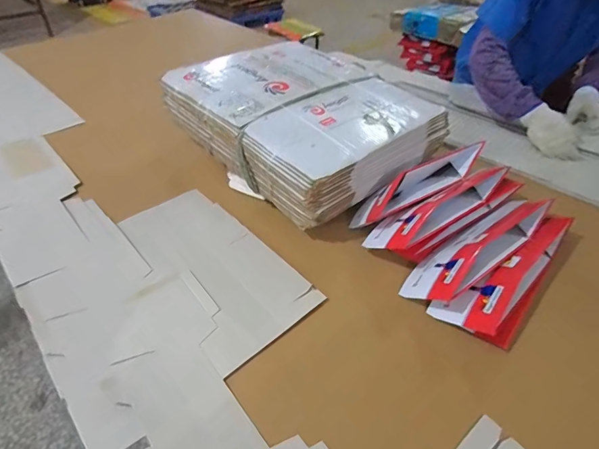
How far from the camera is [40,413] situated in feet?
3.849

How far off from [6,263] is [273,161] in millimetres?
498

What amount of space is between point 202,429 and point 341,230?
0.421m

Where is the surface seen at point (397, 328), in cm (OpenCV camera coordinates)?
(15.0, 16.0, 58.3)

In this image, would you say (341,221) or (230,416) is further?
(341,221)

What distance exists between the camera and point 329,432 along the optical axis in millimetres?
472

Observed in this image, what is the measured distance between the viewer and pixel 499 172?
2.535 ft

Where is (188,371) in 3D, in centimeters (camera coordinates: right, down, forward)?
(-15.3, 20.4, 52.5)

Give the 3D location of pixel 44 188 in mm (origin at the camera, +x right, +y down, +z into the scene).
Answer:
(-567, -81, 843)

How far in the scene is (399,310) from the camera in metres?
0.610

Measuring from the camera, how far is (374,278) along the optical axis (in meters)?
0.660

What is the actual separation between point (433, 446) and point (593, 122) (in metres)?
1.002

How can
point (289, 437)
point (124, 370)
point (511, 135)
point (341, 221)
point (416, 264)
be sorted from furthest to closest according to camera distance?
point (511, 135) > point (341, 221) > point (416, 264) > point (124, 370) > point (289, 437)

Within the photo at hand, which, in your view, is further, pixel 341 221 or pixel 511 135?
pixel 511 135

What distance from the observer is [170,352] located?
545 millimetres

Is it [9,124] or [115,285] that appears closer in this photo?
[115,285]

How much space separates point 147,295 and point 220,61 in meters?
0.610

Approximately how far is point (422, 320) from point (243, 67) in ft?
2.312

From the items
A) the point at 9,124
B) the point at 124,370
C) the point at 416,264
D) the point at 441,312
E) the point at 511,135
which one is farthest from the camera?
the point at 9,124

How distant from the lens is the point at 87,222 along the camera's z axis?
2.495 ft

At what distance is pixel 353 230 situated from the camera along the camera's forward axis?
74.3 centimetres

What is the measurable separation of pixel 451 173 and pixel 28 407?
55.62 inches

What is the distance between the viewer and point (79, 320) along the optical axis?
589 millimetres
